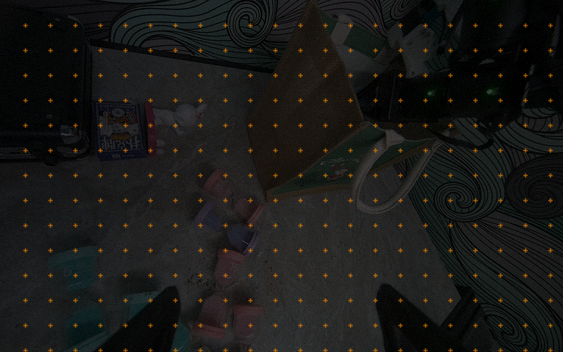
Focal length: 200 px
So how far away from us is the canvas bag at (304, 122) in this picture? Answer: 281 mm
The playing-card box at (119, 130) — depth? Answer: 302 mm
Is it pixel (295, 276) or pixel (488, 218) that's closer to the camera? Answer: pixel (295, 276)
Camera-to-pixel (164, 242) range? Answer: 290 mm
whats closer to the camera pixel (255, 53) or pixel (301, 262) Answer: pixel (301, 262)
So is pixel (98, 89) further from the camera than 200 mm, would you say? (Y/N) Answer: Y
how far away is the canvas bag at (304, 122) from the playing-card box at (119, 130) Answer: 282 mm
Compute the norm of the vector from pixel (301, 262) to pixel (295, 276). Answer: 27 mm
